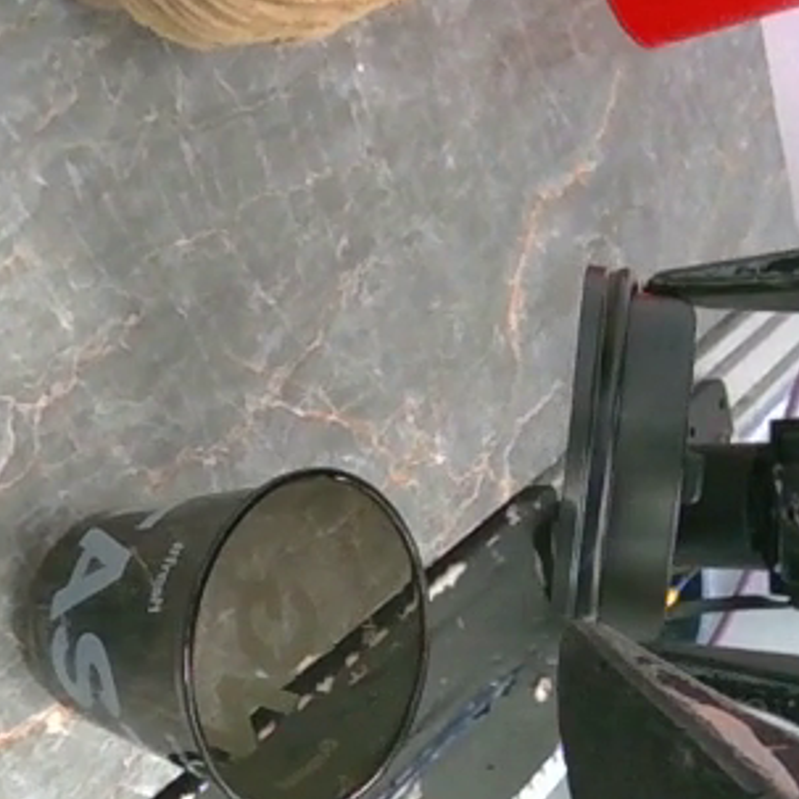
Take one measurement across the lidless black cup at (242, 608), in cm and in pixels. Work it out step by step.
True span ≈ 10.3 cm
Endpoints: (87, 522), (414, 704)
Span in the image = √((414 − 87)² + (704 − 522)²) = 374 px
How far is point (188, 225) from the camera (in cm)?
37.8
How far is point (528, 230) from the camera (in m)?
0.519
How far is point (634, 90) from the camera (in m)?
0.586
